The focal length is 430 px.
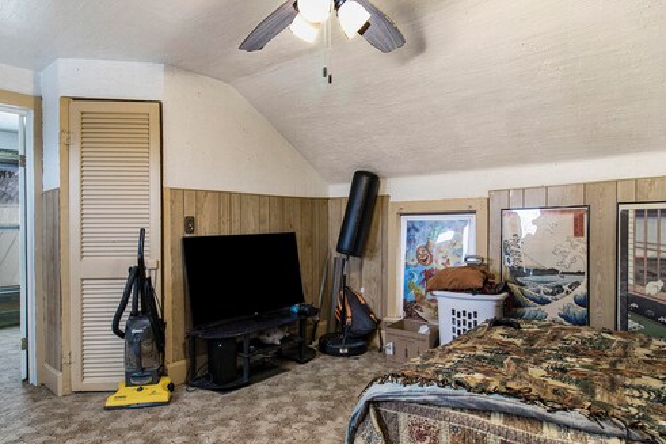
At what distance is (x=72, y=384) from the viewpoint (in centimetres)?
299

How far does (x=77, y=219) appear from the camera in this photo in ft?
9.93

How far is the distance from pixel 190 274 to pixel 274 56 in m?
1.67

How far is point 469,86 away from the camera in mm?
2852

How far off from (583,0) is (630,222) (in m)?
1.51

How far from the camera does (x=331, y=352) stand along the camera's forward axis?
151 inches

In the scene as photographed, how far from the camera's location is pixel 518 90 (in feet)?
9.07

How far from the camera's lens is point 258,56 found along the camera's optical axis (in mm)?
3049

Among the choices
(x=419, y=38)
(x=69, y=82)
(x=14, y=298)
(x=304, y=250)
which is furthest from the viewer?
(x=14, y=298)

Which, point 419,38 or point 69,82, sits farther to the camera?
point 69,82

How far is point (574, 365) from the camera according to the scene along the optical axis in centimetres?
158

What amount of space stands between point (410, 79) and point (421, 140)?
685 millimetres

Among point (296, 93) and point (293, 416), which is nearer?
point (293, 416)

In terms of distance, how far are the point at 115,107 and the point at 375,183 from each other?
225 centimetres

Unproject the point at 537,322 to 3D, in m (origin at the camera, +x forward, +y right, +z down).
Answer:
(2.36, 1.13, 0.56)

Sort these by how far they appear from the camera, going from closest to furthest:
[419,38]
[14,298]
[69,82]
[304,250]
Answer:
[419,38], [69,82], [304,250], [14,298]

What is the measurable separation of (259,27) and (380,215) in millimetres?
2491

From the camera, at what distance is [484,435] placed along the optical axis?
118 centimetres

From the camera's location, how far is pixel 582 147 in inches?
119

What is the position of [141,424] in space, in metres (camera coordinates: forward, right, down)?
(2.51, -1.16, 1.23)

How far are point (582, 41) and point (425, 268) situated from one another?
2.16m

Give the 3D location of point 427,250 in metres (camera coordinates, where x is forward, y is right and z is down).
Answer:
(3.94, 0.87, 0.27)
